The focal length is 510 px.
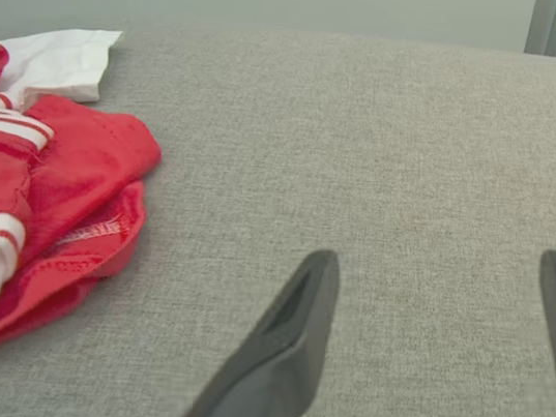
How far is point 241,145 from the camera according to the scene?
0.278 metres

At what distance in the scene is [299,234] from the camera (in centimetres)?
22.5

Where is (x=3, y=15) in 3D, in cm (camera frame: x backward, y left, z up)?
(-75.6, 33.6, 24.3)

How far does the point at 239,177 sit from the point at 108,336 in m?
0.095

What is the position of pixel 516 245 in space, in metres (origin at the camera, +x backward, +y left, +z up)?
(-0.208, -0.104, -0.016)

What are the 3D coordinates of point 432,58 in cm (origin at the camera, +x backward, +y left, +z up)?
(-36.1, -11.1, 11.1)

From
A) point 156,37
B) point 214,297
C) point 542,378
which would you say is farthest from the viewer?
point 156,37

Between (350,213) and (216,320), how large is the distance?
76mm

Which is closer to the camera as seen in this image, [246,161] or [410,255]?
[410,255]

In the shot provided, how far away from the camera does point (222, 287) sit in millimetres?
208

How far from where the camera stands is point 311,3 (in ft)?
2.180

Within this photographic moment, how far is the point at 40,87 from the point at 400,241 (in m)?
0.212

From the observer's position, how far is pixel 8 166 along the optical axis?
0.223 meters

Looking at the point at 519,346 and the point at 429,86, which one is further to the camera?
the point at 429,86

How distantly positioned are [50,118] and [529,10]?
1.875 ft

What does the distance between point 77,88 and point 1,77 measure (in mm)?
53

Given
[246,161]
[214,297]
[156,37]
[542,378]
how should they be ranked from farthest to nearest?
[156,37] > [246,161] > [214,297] > [542,378]

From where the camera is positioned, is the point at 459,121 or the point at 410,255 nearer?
the point at 410,255

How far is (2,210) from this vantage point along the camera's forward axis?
20.2cm

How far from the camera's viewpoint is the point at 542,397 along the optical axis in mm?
157

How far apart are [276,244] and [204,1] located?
1.801 feet

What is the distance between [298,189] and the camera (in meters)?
0.247

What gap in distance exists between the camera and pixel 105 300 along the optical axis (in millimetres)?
209
